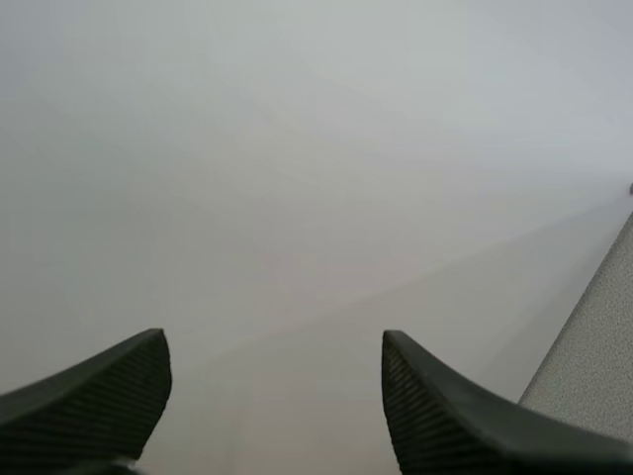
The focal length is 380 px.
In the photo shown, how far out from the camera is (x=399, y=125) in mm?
330

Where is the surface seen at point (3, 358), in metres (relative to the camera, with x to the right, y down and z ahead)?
(-0.294, 0.109, 0.353)

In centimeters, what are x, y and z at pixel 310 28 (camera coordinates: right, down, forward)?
(-0.7, -16.9, 30.2)

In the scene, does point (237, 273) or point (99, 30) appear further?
point (237, 273)

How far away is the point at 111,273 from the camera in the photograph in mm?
343

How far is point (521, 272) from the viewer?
15.75 inches

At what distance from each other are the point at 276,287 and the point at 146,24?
0.24m

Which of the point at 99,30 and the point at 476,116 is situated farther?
the point at 476,116

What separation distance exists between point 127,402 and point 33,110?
0.988ft

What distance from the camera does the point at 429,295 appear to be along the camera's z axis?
0.40m

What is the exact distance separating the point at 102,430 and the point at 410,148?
311mm

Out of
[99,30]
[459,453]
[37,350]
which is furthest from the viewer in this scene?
[37,350]

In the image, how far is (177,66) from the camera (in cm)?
29.8

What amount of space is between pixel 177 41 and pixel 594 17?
1.126ft

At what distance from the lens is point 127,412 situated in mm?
93

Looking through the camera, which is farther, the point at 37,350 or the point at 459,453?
the point at 37,350

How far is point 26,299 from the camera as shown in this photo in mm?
339

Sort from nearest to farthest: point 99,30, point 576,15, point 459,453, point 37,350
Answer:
1. point 459,453
2. point 99,30
3. point 576,15
4. point 37,350

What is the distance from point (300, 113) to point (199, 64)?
87mm

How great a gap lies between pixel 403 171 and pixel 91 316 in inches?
12.42

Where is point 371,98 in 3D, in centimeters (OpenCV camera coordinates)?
(4.4, -12.0, 32.1)

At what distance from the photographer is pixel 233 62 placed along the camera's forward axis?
30.2cm

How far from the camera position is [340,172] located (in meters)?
0.34
